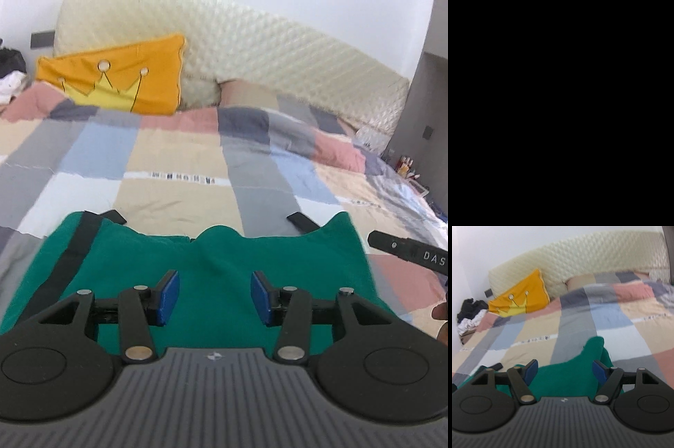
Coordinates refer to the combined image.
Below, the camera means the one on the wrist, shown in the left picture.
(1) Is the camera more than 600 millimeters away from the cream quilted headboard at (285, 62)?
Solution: yes
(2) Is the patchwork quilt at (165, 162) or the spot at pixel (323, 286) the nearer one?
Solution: the spot at pixel (323, 286)
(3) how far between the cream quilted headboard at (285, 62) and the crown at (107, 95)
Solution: 755 millimeters
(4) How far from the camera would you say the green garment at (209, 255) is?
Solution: 325 millimeters
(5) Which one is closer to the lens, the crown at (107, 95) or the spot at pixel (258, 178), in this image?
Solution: the spot at pixel (258, 178)
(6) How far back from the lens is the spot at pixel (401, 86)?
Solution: 1010 millimeters
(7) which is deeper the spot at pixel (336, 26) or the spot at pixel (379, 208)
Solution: the spot at pixel (336, 26)
